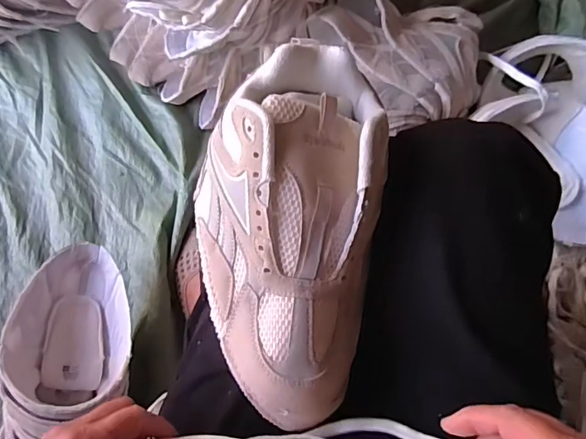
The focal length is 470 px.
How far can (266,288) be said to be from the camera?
1.012ft

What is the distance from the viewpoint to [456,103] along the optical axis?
0.66 metres

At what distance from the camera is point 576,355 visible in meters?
0.50

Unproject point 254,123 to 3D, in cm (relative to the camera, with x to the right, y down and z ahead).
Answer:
(-2.5, -5.7, 29.5)

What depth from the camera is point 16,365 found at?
57.1 cm

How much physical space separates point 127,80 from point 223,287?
2.007 feet

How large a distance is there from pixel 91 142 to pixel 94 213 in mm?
125

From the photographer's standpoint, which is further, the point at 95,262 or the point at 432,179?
the point at 95,262

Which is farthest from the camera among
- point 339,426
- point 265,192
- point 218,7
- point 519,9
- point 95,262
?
point 519,9

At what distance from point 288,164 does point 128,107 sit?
0.60m

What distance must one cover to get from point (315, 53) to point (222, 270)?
16.0cm

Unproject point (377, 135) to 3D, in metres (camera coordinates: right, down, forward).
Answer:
(0.051, -0.051, 0.309)

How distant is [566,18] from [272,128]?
659 mm

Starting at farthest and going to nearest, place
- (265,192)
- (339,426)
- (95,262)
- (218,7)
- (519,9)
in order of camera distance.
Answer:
(519,9), (95,262), (218,7), (339,426), (265,192)

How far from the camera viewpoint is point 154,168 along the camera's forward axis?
79.1cm

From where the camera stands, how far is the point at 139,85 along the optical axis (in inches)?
31.87

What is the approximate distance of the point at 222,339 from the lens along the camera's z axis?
1.063ft

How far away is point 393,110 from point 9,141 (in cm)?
65.8

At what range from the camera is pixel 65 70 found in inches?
32.89

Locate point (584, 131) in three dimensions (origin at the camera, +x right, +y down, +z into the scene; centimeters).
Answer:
(35.7, -10.4, 62.9)

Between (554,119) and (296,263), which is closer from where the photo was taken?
(296,263)

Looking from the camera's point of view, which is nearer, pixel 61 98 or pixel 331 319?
pixel 331 319

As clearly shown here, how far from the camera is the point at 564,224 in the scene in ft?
2.12
